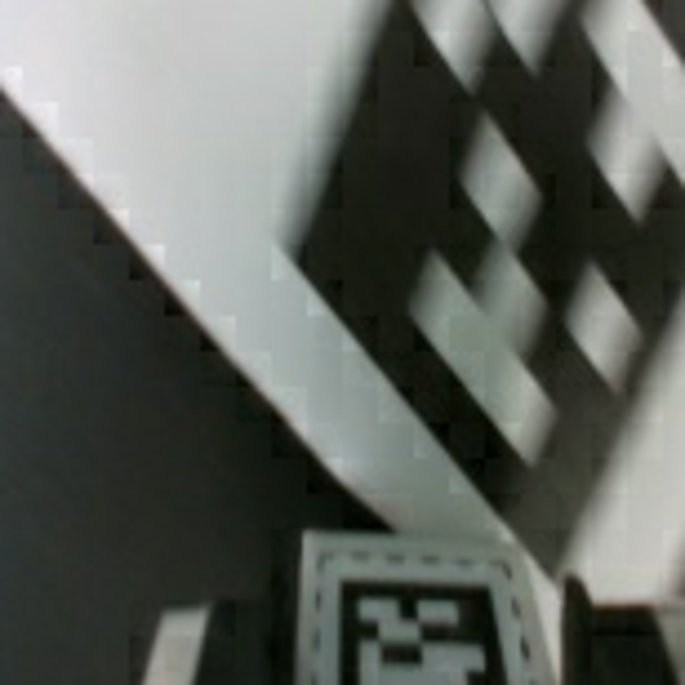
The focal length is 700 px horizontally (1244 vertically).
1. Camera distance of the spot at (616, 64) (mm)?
Roughly 88 mm from the viewpoint.
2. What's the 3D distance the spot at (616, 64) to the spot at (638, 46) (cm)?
Close to 0.3 cm.
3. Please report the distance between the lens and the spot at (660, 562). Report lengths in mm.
Approximately 103 mm.
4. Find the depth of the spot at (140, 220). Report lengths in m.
Its depth is about 0.093 m.
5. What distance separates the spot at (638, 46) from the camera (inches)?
Approximately 3.5 in.
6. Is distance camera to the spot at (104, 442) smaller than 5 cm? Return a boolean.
False
